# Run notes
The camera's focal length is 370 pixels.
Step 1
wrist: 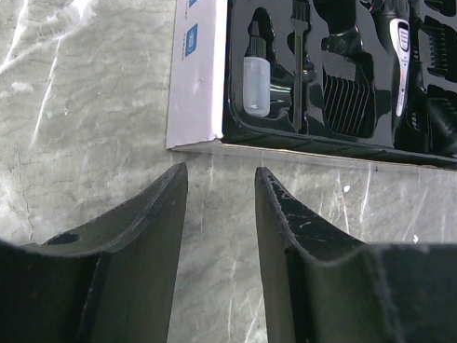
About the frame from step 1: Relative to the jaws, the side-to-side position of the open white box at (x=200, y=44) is 0.013 m left.
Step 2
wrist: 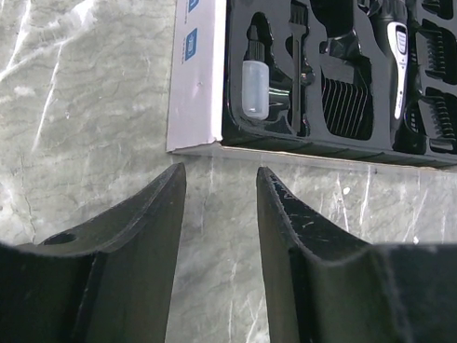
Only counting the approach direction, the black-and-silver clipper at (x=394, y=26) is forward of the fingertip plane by 0.164 m.
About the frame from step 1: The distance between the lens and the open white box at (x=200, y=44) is 0.191 m.
